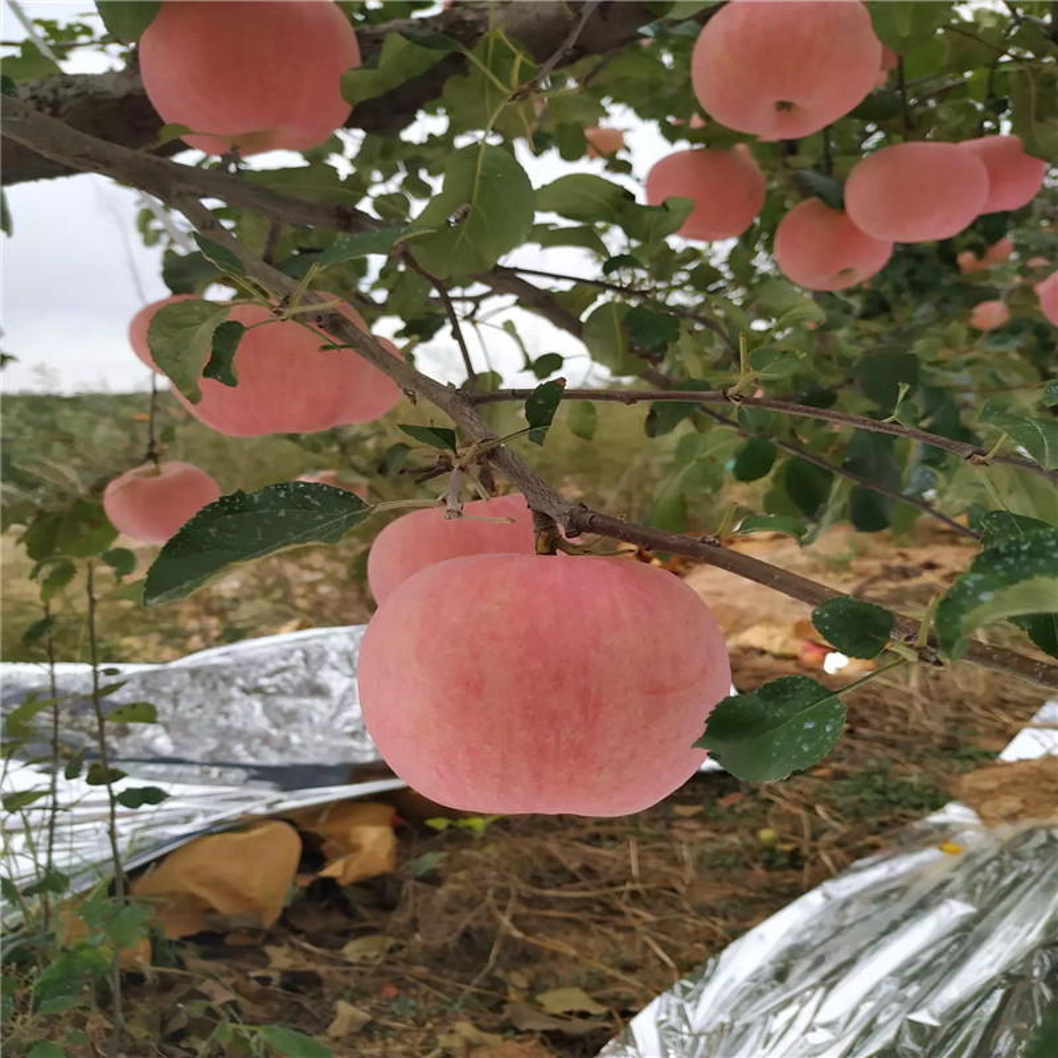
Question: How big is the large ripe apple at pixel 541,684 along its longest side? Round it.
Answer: 0.09m

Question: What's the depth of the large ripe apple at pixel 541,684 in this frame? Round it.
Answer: 0.32m

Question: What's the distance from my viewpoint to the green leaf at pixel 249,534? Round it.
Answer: 0.32m

